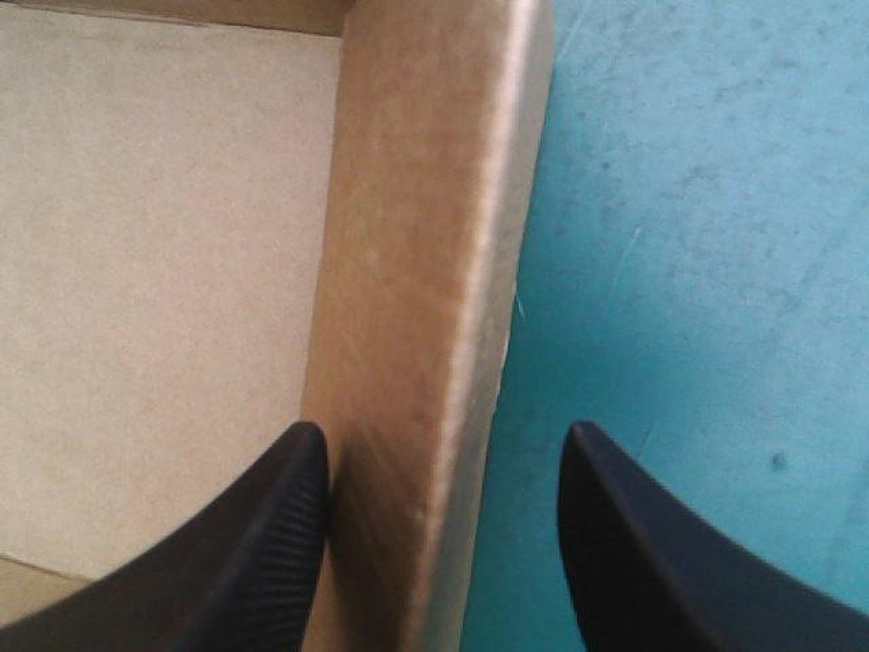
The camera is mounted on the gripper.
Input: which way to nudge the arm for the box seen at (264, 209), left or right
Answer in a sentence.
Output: Relative to my fingers, the box seen at (264, 209) is on my left.
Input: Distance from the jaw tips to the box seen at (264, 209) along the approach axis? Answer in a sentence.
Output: The forward offset of the box seen at (264, 209) from the gripper's fingertips along the approach axis is 87 millimeters.
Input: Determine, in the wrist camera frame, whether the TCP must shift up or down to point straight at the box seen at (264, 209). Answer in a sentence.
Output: As shown by the wrist cam, the gripper reaches the box seen at (264, 209) in aim by moving up.
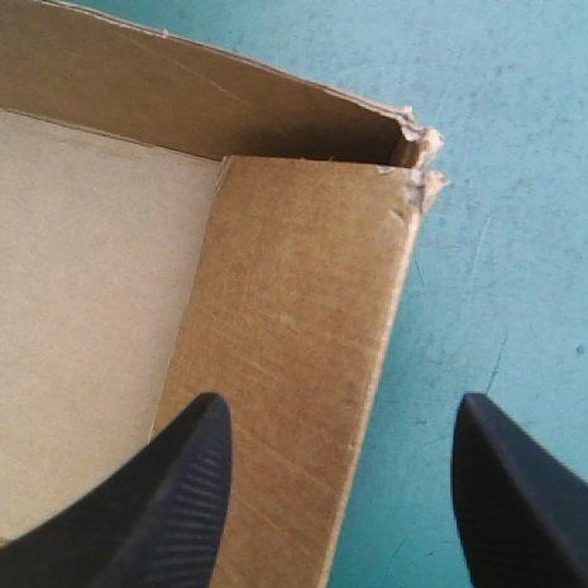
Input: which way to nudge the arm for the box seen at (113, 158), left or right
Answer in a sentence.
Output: Relative to my fingers, the box seen at (113, 158) is on my left.
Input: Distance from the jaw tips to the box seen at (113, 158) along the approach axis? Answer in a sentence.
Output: The forward offset of the box seen at (113, 158) from the gripper's fingertips along the approach axis is 160 millimeters.
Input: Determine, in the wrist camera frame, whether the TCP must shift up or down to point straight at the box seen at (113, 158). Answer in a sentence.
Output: As shown by the wrist cam, the gripper reaches the box seen at (113, 158) in aim by moving up.
